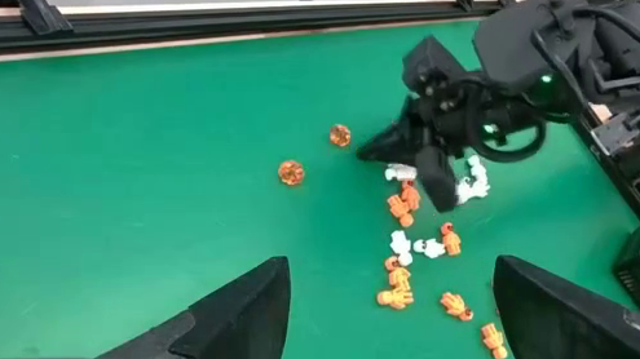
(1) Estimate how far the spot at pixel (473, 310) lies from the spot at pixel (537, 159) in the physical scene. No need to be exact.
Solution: Roughly 12 inches.
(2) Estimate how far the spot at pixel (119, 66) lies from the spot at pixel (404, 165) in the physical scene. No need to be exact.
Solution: Roughly 11 inches.
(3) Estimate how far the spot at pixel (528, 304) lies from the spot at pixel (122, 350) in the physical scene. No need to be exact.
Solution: Roughly 3 inches.
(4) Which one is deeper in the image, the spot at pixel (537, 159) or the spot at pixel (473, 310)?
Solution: The spot at pixel (537, 159).
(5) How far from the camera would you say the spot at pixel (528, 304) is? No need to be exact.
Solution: Roughly 3 inches.
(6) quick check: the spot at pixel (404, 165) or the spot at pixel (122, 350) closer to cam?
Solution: The spot at pixel (122, 350).
